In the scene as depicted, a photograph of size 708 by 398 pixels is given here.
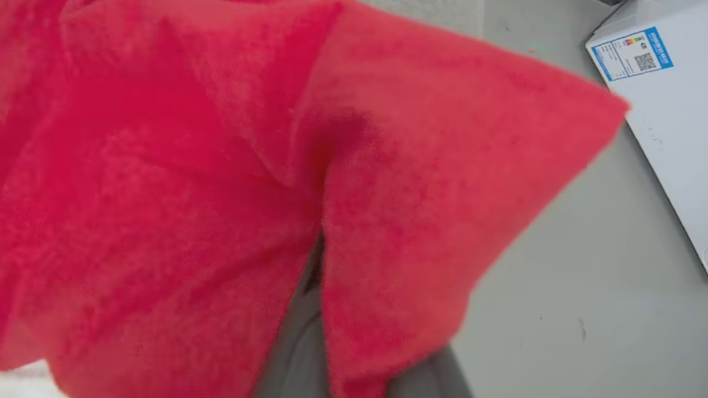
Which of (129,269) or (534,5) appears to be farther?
(534,5)

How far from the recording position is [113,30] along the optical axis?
12.7 cm

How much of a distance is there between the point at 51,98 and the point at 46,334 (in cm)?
7.3

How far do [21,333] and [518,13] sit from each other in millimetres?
811

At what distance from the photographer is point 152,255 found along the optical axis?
12.5 cm

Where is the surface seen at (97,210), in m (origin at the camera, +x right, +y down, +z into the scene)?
(-0.077, 0.003, 0.132)

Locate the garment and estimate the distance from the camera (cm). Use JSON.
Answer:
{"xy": [119, 178], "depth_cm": 13.2}

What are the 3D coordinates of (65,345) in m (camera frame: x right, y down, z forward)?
(-0.085, 0.043, 0.128)

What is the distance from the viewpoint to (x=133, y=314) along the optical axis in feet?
0.404

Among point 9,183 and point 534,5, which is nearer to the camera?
point 9,183

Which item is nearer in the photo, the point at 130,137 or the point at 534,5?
the point at 130,137

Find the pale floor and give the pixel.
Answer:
[590,368]

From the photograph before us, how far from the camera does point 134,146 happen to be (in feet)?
0.435

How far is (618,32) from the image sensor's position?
2.452 feet

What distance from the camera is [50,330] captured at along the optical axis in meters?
0.130

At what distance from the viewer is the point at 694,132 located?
0.770m

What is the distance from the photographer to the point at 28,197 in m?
0.136

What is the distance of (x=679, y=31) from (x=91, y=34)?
82.1 cm

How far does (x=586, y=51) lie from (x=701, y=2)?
20.5cm
